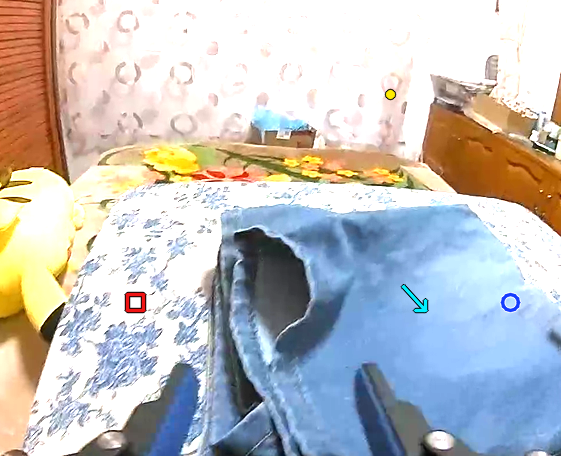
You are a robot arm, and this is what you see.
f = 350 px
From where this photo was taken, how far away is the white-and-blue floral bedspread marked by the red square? Roughly 24.8 centimetres
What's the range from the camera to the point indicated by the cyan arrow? Roughly 21.6 centimetres
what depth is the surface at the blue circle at Roughly 22.0 centimetres
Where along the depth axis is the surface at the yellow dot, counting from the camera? Roughly 203.4 centimetres
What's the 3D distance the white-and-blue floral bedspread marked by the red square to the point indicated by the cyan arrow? Roughly 20.8 centimetres
